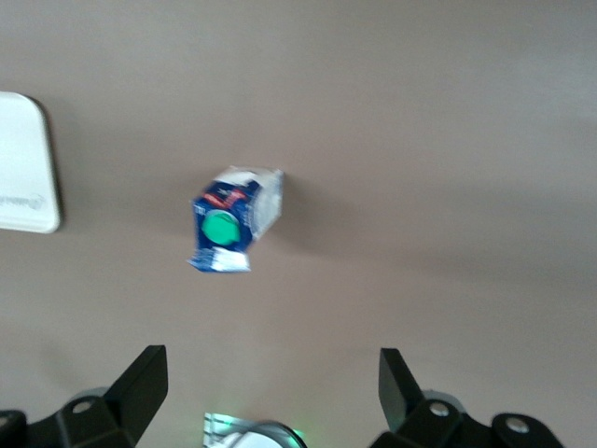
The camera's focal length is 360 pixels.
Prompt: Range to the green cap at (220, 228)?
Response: About 36.0 centimeters.

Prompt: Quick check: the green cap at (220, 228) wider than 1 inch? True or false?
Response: true

